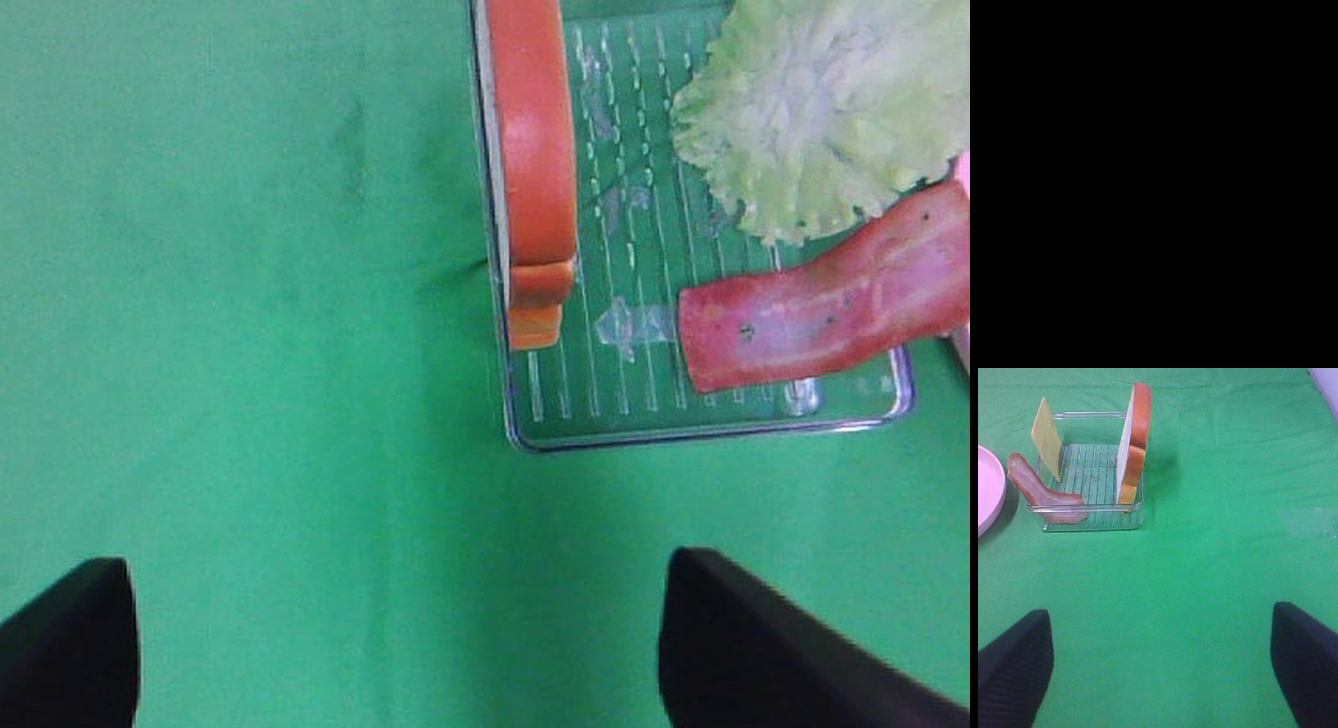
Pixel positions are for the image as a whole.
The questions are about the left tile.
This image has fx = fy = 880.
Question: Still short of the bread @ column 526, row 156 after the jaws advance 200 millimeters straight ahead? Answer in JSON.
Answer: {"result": false}

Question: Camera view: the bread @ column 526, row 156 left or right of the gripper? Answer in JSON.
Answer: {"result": "right"}

